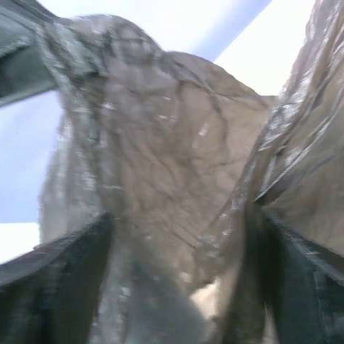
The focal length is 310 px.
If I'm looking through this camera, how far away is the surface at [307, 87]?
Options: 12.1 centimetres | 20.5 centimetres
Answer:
12.1 centimetres
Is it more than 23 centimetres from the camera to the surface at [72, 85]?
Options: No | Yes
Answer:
No
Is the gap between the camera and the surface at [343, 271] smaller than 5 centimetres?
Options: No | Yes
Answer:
No
